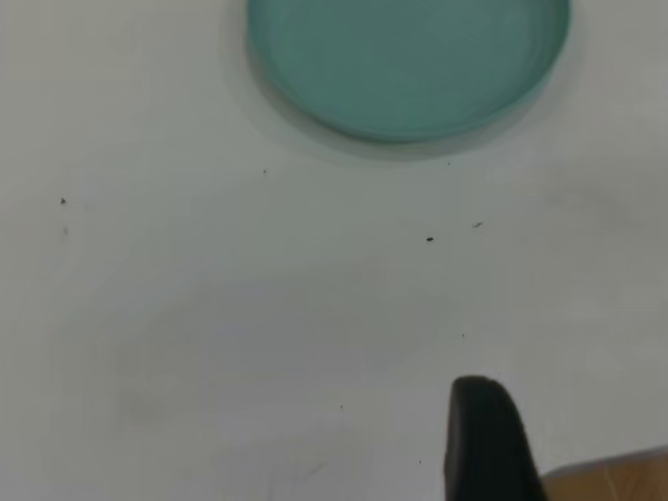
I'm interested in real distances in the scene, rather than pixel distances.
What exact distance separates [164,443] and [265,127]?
0.194 m

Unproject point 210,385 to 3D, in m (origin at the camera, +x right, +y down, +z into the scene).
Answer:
(-0.064, 0.070, 0.438)

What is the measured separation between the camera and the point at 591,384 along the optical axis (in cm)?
43.6

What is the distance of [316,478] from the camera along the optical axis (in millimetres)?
418

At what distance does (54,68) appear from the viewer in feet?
1.728

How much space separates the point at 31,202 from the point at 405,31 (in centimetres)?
24.9

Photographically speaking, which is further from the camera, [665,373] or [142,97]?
[142,97]

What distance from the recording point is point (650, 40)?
527mm

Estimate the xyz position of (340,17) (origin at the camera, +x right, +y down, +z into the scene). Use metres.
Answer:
(0.004, -0.148, 0.535)

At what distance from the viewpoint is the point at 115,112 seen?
512 mm

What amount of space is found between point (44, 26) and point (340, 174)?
219 millimetres

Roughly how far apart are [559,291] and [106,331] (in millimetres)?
243

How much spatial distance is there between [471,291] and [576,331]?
0.057m

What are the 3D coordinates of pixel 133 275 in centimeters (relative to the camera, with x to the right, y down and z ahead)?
(-11.1, 1.4, 46.6)

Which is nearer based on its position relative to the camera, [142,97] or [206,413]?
[206,413]

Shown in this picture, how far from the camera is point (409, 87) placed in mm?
513

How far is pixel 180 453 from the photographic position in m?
0.424

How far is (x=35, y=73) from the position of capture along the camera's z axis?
1.722 feet

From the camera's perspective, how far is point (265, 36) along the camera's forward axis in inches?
20.72

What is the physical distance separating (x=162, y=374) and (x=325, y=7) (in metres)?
0.254
